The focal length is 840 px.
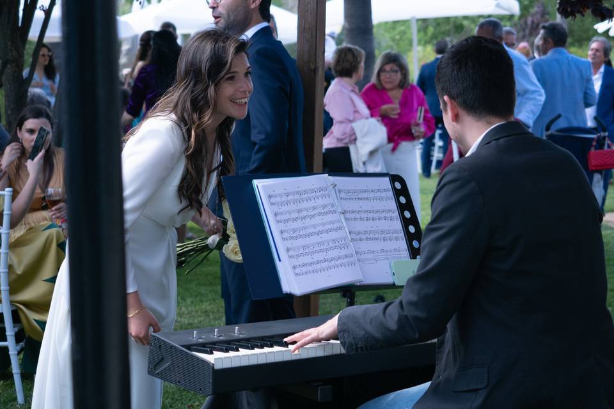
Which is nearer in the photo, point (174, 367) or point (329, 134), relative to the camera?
point (174, 367)

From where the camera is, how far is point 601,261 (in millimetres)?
2027

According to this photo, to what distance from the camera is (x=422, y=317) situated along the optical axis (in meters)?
1.96

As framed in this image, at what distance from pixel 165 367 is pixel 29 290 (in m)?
2.57

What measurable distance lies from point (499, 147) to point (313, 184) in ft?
2.79

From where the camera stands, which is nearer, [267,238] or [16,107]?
[267,238]

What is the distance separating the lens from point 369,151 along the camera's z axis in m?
7.39

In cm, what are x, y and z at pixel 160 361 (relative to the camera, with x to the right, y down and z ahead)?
(-40, 43, 229)

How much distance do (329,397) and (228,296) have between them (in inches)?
88.2

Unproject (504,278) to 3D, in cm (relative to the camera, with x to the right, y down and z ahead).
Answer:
(45, 17, 191)

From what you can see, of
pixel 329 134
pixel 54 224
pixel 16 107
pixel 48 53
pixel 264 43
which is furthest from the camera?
pixel 48 53

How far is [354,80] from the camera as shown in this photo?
7789mm

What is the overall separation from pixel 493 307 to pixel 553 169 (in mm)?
356

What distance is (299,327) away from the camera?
100 inches

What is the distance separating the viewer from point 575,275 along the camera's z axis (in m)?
1.93

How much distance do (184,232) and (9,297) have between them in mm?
3703

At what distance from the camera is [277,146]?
150 inches

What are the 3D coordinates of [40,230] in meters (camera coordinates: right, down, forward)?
(-1.51, 0.15, 4.77)

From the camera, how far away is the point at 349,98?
299 inches

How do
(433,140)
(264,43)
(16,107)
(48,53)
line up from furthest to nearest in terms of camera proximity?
1. (433,140)
2. (48,53)
3. (16,107)
4. (264,43)

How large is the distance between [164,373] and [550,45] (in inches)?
291

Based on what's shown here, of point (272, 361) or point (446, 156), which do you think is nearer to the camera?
point (272, 361)

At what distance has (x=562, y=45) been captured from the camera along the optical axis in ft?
28.6
